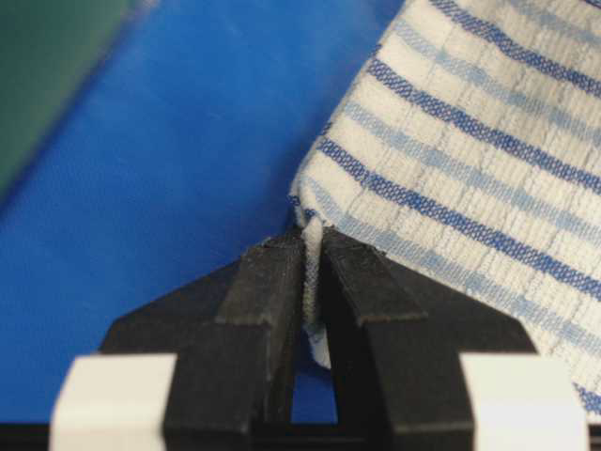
1. Range to the point at <285, 91> in metres? A rough figure will do. Answer in JSON.
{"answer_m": 0.17}
2. Give the 3D distance separating the point at <428, 380> and the point at <68, 30>. I need it in metres. A rough figure will do. Answer in JSON.
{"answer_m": 0.15}
3. I need to know which is nearer the camera, the point at <68, 30> or the point at <421, 338>. Answer in JSON.
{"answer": "point at <421, 338>"}
4. Work out how far the point at <398, 199> is from the point at <544, 182>. I need it in metres. A rough figure will do. Answer in JSON.
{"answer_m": 0.04}
5. Camera distance of the point at <428, 380> in metres? A rough figure will do. Answer in JSON.
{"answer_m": 0.07}
6. What distance separates the point at <398, 199> from the camera in metres? A rough figure will do. Answer in JSON.
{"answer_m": 0.17}
7. Is the point at <167, 408> in excess of 0.027m from the lens? Answer in JSON.
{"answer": true}
8. camera to the point at <544, 182> distance pls
I need it in metres. A rough figure will do. Answer in JSON.
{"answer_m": 0.17}
